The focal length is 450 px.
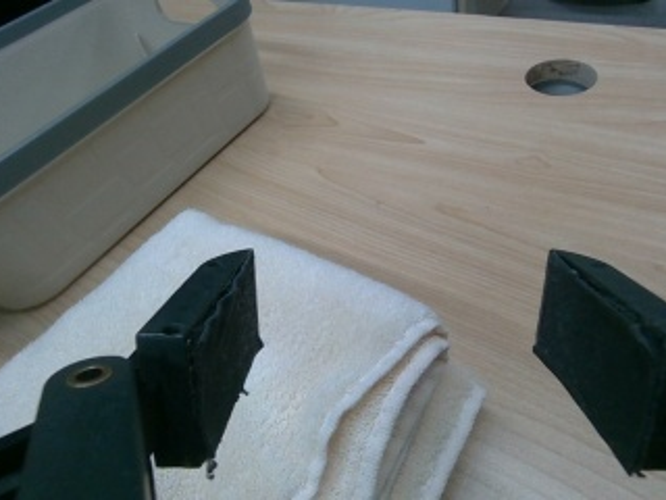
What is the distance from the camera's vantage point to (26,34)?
1.243 feet

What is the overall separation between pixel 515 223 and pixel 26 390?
0.238 m

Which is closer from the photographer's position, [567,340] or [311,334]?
[567,340]

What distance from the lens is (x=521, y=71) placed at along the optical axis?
0.336 metres

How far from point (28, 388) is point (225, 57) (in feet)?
0.772

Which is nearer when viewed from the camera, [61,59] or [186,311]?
[186,311]

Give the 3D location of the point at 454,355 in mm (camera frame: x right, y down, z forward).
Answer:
(56, 48, 204)

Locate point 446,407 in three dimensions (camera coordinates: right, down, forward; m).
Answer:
(0.042, 0.058, 0.164)

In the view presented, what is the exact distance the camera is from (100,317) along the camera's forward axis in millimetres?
189

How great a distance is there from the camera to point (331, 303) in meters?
0.170

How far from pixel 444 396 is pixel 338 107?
0.257 m

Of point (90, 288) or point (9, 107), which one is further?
point (9, 107)

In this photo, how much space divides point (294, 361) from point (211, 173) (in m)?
0.210

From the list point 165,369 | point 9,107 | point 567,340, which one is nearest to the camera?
point 165,369

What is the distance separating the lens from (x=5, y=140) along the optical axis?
389mm

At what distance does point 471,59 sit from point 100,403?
1.243 ft

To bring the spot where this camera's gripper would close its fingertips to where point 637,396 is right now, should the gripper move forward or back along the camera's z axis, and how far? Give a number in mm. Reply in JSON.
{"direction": "back", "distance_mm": 44}

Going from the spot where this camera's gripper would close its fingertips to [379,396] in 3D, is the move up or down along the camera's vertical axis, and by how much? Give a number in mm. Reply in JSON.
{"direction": "down", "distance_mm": 41}

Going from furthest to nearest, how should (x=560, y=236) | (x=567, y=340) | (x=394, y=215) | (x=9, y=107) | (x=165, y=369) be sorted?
(x=9, y=107) > (x=394, y=215) > (x=560, y=236) > (x=567, y=340) > (x=165, y=369)

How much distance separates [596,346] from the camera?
3.08 inches

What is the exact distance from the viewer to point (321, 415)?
147 mm

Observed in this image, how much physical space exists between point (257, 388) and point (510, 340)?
0.115 meters

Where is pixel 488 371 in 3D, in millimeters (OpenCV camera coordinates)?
(68, 54, 196)

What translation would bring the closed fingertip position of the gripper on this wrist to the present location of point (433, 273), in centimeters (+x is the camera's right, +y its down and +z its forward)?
(3.8, 0.6, 12.4)

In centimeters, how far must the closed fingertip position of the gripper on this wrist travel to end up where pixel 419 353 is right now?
5.1

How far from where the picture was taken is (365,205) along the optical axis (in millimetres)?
280

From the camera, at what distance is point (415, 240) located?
0.253 m
